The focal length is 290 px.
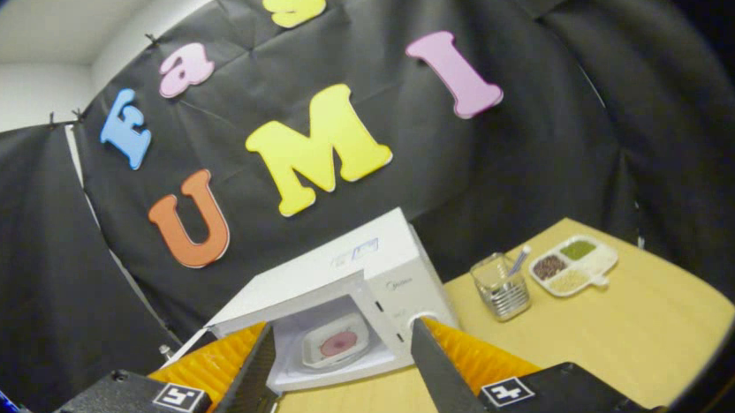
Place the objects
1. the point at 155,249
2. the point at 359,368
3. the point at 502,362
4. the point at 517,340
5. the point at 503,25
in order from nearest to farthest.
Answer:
1. the point at 502,362
2. the point at 517,340
3. the point at 359,368
4. the point at 503,25
5. the point at 155,249

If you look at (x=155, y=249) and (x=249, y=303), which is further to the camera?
(x=155, y=249)

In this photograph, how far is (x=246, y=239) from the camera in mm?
781

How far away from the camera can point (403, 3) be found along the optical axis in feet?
2.199

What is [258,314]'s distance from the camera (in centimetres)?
41.4

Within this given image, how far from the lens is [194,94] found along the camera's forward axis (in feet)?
2.405

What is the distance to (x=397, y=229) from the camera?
1.745 ft

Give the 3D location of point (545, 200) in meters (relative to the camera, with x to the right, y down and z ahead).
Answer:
(0.537, -0.022, 0.730)

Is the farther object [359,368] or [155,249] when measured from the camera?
[155,249]

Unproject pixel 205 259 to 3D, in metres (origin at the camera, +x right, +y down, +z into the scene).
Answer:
(-0.516, 0.196, 0.789)

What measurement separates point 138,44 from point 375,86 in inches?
38.81

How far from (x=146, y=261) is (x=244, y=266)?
1.407 feet

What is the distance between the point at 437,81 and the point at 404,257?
0.585 metres

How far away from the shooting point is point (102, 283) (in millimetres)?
619

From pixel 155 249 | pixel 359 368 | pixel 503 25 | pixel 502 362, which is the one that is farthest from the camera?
pixel 155 249

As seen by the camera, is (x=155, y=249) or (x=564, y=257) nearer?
(x=564, y=257)

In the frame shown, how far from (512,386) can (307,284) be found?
0.408 metres

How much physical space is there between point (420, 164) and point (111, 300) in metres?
1.131

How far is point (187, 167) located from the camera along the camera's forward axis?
763 millimetres

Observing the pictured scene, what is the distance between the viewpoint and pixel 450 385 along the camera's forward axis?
0.287ft

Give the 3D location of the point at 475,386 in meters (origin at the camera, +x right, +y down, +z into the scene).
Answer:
(0.044, 0.076, 0.081)

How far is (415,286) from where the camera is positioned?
14.18 inches

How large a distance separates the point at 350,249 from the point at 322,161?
31.2 cm
